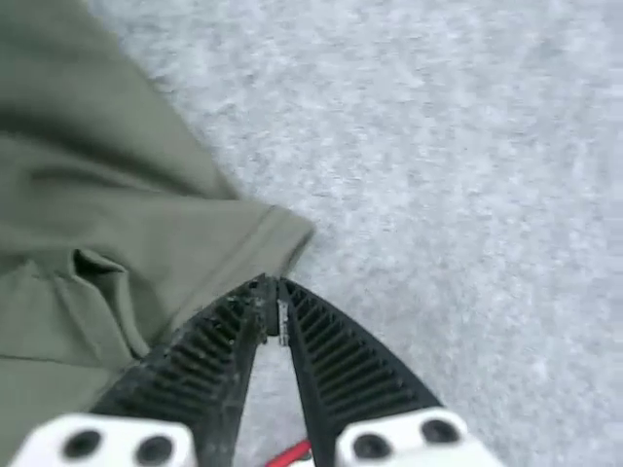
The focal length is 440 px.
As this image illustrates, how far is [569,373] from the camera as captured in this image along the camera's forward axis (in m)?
0.294

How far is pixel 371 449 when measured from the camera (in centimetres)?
7.6

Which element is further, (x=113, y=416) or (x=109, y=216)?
(x=109, y=216)

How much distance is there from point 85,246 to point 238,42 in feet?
0.395

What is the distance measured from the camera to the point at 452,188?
9.99 inches

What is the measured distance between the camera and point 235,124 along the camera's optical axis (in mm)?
222

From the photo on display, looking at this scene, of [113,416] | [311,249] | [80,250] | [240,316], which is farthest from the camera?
[311,249]

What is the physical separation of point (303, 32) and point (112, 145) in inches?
4.18

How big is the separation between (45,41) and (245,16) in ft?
0.291

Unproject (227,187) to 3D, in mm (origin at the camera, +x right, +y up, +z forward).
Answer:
(-40, 21, 222)

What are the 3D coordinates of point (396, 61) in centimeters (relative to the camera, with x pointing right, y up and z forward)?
(4.8, 8.8, 23.4)

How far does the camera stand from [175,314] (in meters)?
0.218

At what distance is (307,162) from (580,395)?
0.807 feet

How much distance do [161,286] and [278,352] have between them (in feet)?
0.226

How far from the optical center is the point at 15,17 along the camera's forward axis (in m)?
0.184

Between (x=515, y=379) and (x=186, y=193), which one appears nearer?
(x=186, y=193)

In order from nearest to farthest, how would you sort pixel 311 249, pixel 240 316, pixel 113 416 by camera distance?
pixel 113 416 → pixel 240 316 → pixel 311 249

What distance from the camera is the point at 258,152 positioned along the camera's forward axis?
22.6 centimetres

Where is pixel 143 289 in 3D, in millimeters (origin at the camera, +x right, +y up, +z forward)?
(-78, -29, 212)

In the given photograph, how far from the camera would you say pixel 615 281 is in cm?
29.2

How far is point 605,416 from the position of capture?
12.09 inches

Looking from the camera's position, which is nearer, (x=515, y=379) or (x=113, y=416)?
(x=113, y=416)

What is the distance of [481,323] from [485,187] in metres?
0.083
